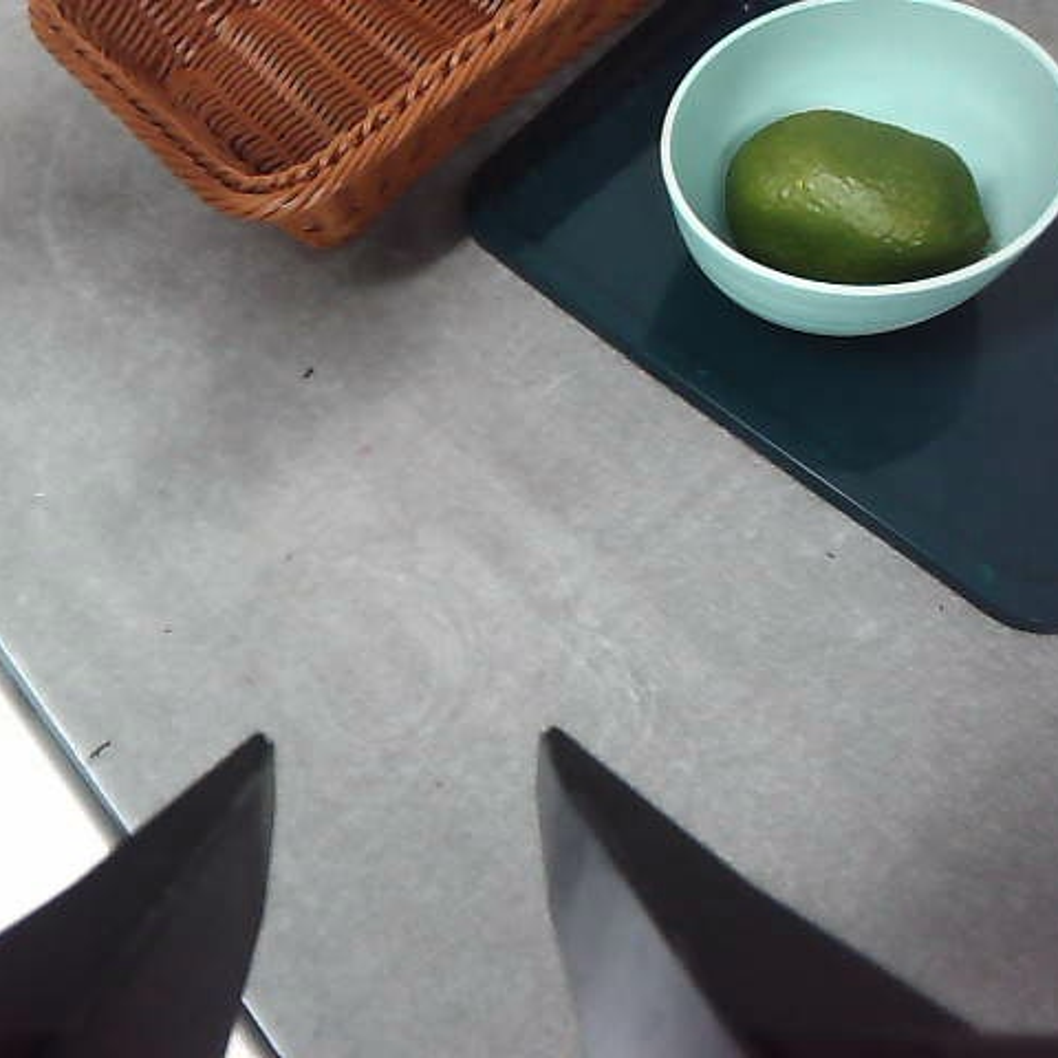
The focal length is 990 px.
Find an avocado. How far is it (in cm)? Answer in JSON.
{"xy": [851, 197], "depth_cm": 30.3}
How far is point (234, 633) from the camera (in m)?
0.346
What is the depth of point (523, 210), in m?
0.388
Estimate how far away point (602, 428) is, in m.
0.349
